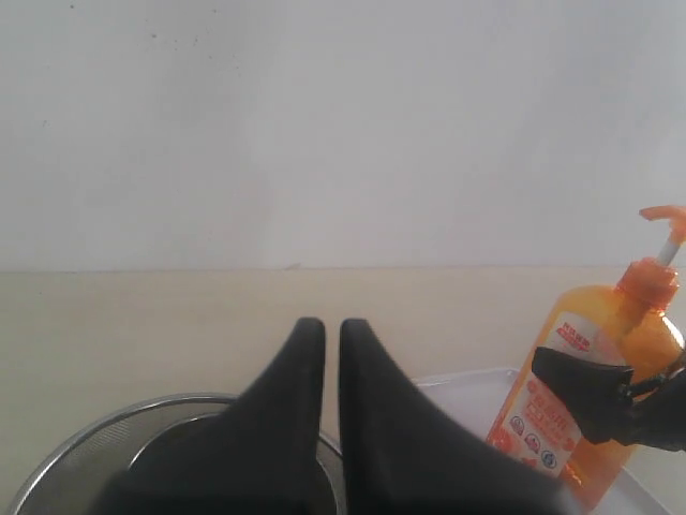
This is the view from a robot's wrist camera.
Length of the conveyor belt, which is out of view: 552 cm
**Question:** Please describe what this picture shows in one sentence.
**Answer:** The picture shows a dark gripper in the foreground above a pale surface, with a round dark object with a metallic rim at the lower left and, at the right, an orange pump bottle held by another black gripper over a white object, all in front of a plain light wall.

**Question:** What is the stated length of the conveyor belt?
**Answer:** 552 cm

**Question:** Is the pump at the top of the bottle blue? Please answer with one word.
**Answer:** No

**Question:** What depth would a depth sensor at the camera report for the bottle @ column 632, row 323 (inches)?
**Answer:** 14.9 inches.

